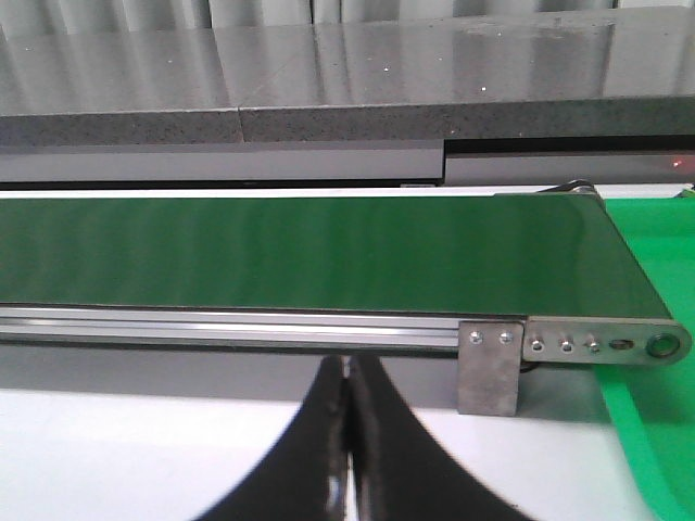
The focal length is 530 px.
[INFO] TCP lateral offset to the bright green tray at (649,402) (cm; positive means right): +18
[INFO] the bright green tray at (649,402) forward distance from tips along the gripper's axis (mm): 162
